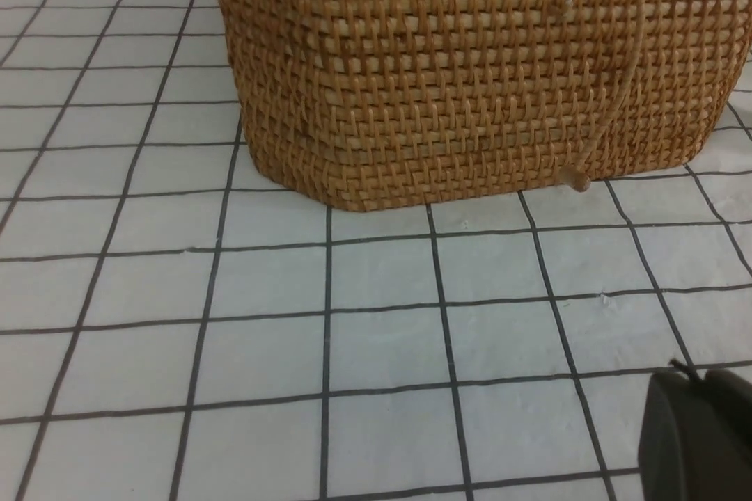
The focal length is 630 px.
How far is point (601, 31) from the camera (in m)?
0.266
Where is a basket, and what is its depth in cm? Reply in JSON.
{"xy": [487, 91], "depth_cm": 27.1}
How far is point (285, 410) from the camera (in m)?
0.226
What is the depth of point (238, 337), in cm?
24.7
